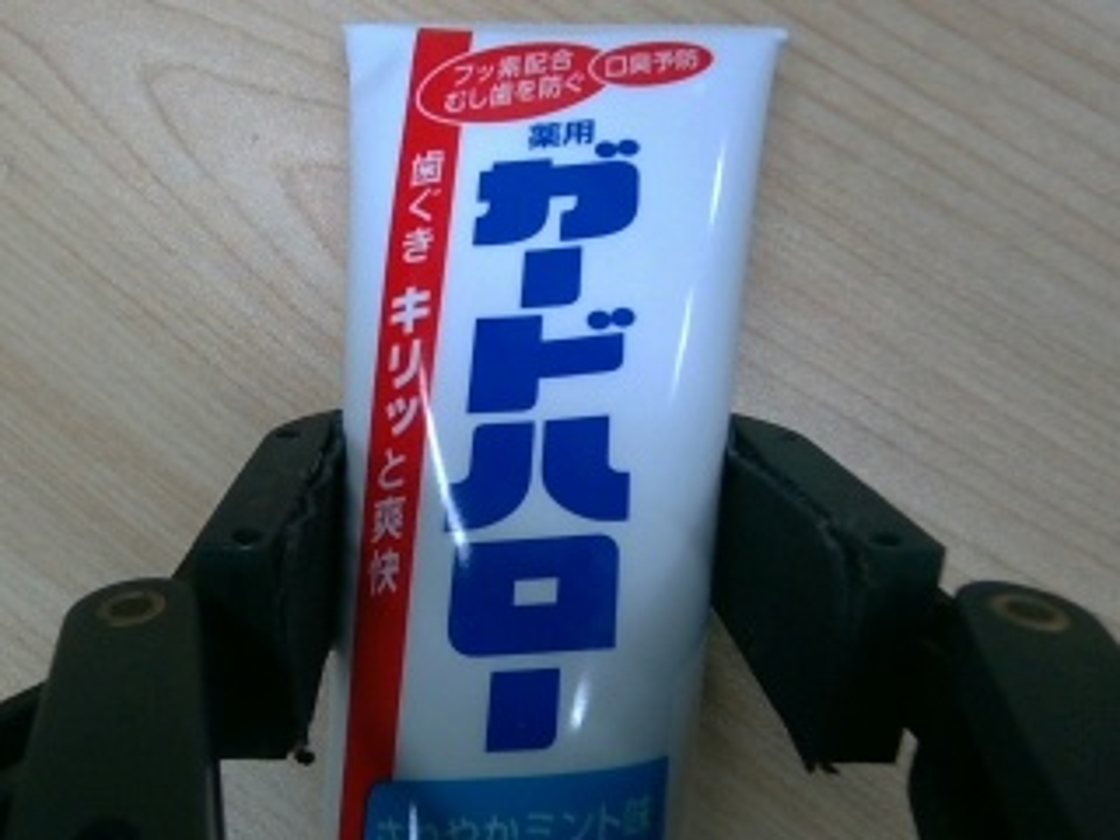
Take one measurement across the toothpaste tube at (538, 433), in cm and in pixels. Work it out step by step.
True span ≈ 3.9 cm
Endpoints: (349, 429), (723, 437)
Span in pixels = sqrt((723 - 349)^2 + (437 - 429)^2) = 374 px
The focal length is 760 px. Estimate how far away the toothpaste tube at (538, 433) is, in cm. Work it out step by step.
Depth = focal length * true span / span in pixels = 760 * 3.9 / 374 = 7.9 cm
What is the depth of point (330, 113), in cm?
11.8
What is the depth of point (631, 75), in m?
0.082
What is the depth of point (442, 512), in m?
0.074
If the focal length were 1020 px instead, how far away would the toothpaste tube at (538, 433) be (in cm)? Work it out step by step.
Depth = focal length * true span / span in pixels = 1020 * 3.9 / 374 = 10.6 cm
